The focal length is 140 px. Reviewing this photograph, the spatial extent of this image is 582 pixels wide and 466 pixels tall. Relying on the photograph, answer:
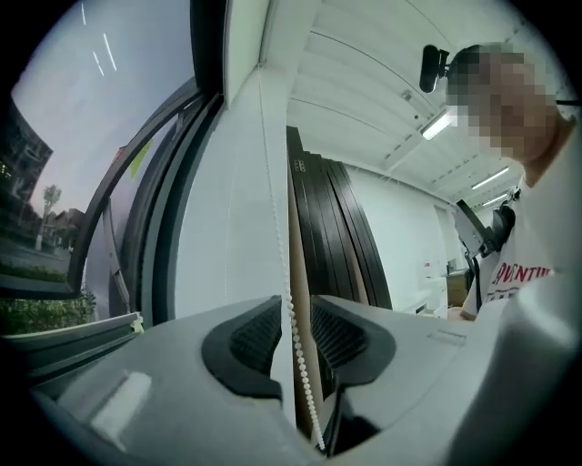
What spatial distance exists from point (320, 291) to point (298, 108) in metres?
1.746

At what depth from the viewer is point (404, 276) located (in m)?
1.542

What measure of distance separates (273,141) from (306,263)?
14.83 inches

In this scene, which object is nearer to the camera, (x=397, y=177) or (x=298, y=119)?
(x=298, y=119)

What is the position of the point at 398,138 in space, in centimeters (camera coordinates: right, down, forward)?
(149.0, -129.2, 141.6)

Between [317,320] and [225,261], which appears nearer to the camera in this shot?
[317,320]

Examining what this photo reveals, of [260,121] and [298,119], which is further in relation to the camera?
[298,119]

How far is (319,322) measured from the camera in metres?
0.085

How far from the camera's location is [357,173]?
1943 millimetres

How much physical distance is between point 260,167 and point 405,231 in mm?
2390

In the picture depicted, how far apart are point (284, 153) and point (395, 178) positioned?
103.74 inches

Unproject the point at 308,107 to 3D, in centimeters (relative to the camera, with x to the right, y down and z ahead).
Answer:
(17.9, -135.3, 120.2)

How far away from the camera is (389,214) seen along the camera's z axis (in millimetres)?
1844

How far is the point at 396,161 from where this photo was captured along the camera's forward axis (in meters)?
1.660

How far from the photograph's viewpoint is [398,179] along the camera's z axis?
6.775 ft

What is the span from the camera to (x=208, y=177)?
0.301 m

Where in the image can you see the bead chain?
(285, 269)

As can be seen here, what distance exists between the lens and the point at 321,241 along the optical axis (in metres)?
0.377
